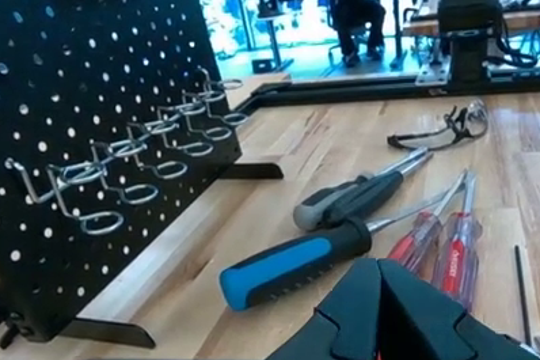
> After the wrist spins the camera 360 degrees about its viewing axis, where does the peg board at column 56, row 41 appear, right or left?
Left
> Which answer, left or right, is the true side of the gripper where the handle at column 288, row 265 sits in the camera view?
Left
